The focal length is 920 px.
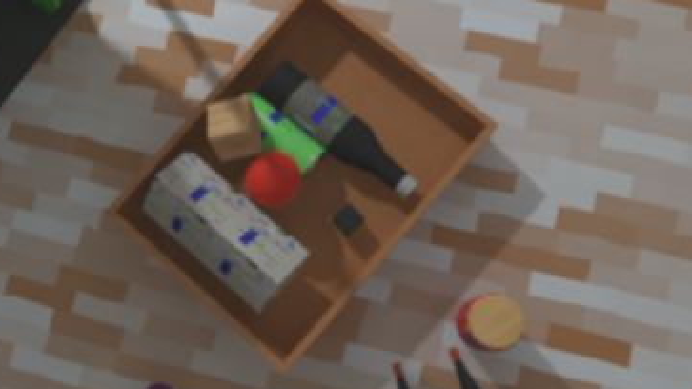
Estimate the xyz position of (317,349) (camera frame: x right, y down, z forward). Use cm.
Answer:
(-4.0, 19.8, 119.3)

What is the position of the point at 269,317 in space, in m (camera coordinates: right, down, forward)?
(-0.100, 0.159, 1.194)

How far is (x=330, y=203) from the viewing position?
1.221 metres

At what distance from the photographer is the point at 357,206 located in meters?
1.221

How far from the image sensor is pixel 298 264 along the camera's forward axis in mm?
1132

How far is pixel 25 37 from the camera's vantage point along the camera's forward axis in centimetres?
123.7

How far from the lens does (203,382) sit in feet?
3.875

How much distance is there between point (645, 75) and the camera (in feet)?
4.148

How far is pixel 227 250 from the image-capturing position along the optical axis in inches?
44.16

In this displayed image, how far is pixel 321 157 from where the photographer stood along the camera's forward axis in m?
1.184
